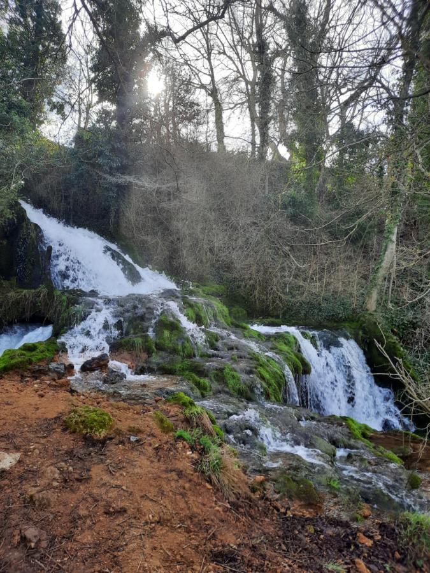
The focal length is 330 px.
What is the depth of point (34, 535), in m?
1.958
